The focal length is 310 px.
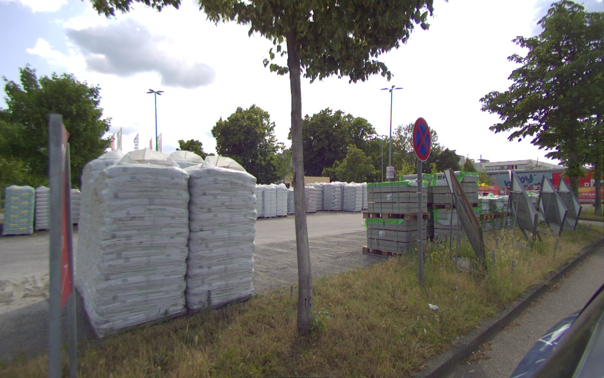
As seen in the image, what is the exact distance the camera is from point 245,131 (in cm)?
6869

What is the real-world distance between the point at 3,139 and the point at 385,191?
16898mm

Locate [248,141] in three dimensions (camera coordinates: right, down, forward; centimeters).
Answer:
(-1082, -935, 6890)

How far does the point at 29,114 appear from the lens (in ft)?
45.8

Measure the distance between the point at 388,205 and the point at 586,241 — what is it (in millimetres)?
5805

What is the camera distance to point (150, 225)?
309cm

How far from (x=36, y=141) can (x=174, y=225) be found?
1513 cm

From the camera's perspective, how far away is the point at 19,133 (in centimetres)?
1375

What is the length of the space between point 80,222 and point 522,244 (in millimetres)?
7892

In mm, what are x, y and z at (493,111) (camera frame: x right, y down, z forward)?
(7695, -2791, 12271)

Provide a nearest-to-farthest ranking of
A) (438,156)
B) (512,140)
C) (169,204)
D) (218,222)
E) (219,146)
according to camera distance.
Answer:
1. (169,204)
2. (218,222)
3. (512,140)
4. (219,146)
5. (438,156)

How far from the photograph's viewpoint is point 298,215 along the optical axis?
1974 cm

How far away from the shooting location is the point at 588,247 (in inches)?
297

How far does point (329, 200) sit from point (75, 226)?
22.1 metres

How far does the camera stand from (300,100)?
288 cm

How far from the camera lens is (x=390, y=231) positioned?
258 inches

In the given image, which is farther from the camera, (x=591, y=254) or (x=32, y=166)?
(x=32, y=166)

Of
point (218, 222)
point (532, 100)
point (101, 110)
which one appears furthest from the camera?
point (101, 110)

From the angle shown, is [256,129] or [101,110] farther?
[256,129]

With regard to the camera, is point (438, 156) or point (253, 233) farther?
point (438, 156)

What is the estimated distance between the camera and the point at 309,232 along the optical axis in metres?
11.6

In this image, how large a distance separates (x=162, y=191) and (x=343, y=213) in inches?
762

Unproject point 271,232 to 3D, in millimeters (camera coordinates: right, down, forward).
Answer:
(-1009, 1736, 12006)
